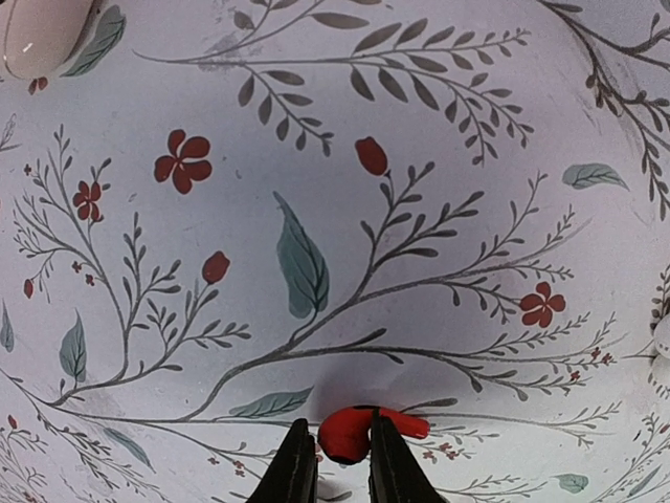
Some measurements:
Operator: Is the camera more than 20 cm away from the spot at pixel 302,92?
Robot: No.
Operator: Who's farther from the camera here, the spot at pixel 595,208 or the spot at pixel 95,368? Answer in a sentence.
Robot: The more distant is the spot at pixel 95,368.
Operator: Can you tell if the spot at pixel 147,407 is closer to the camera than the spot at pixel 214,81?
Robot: No.
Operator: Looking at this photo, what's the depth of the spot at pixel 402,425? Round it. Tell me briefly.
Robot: About 10 cm from the camera.
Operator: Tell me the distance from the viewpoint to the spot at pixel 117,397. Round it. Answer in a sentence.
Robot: I'd estimate 11 cm.
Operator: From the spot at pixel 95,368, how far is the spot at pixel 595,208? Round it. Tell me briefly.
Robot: Best guess: 17 cm.
